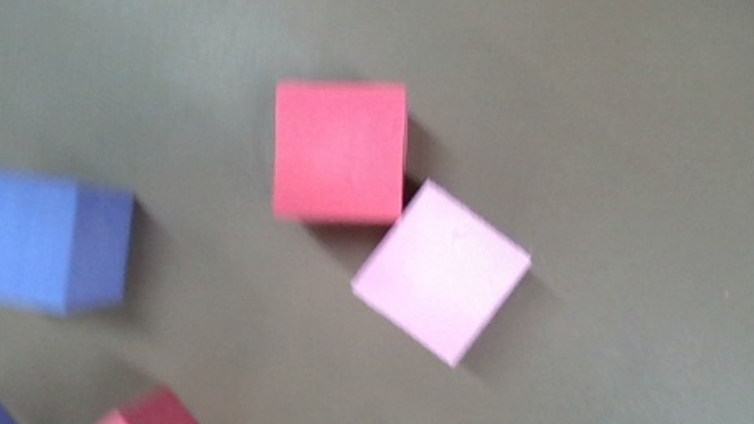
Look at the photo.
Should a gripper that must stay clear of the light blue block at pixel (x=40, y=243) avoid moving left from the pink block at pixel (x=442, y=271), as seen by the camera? Yes.
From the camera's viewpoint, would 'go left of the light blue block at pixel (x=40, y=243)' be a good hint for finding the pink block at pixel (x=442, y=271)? No.
